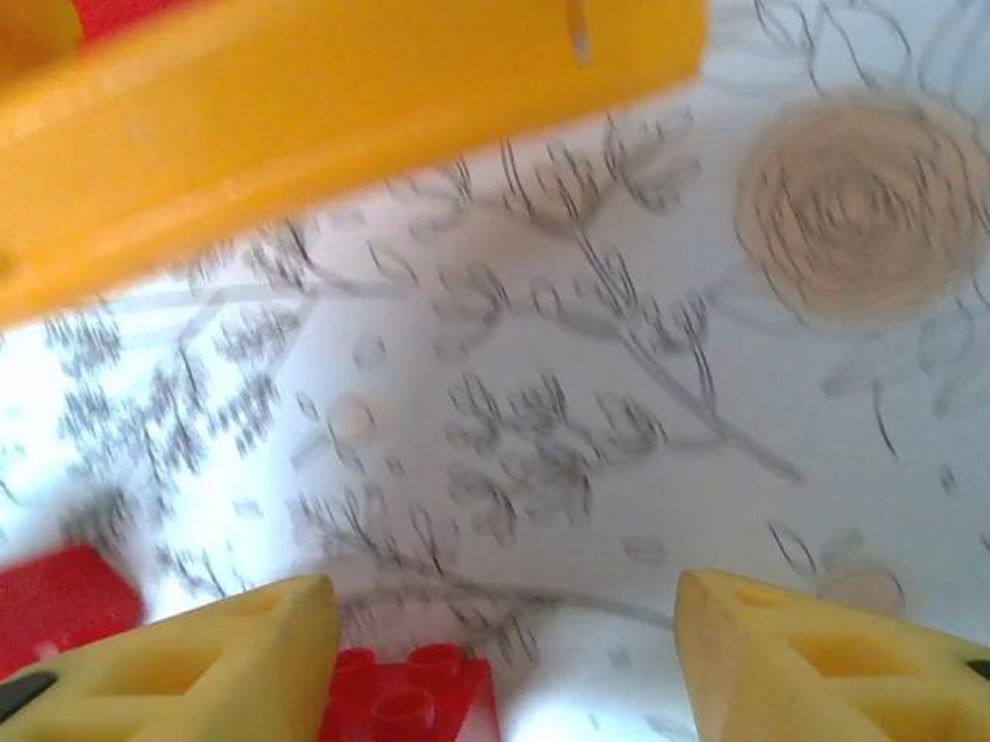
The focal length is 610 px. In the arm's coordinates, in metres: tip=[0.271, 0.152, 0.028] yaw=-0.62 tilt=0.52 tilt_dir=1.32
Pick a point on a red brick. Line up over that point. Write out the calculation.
Red brick: pixel (406, 699)
Spot straight below the gripper: (524, 571)
Error right in the picture: about -0.016 m
Error up in the picture: about -0.015 m
Picture right, in the arm's axes = (cos(yaw), sin(yaw)) = (cos(-0.62), sin(-0.62)) = (0.814, -0.581)
Picture up, in the arm's axes = (-sin(yaw), cos(yaw)) = (0.581, 0.814)
Move = error right * picture right + error up * picture up = -0.016 * (0.814, -0.581) + (-0.015) * (0.581, 0.814) = (-0.022, -0.003) m
Target = tip + move = (0.271, 0.152) + (-0.022, -0.003) = (0.249, 0.149) m
Length of the move = sqrt((-0.022)^2 + (-0.003)^2) = 0.022 m
Already lined up (within 0.02 m)? 0.022 >= 0.02, so no
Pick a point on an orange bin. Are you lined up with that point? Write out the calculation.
Orange bin: pixel (310, 124)
Spot straight below the gripper: (524, 571)
Error right in the picture: about -0.022 m
Error up in the picture: about 0.068 m
Picture right, in the arm's axes = (cos(yaw), sin(yaw)) = (cos(-0.62), sin(-0.62)) = (0.814, -0.581)
Picture up, in the arm's axes = (-sin(yaw), cos(yaw)) = (0.581, 0.814)
Move = error right * picture right + error up * picture up = -0.022 * (0.814, -0.581) + 0.068 * (0.581, 0.814) = (0.022, 0.068) m
Target = tip + move = (0.271, 0.152) + (0.022, 0.068) = (0.293, 0.220) m
Length of the move = sqrt(0.022^2 + 0.068^2) = 0.071 m
Lined up (within 0.02 m)? 0.071 >= 0.02, so no
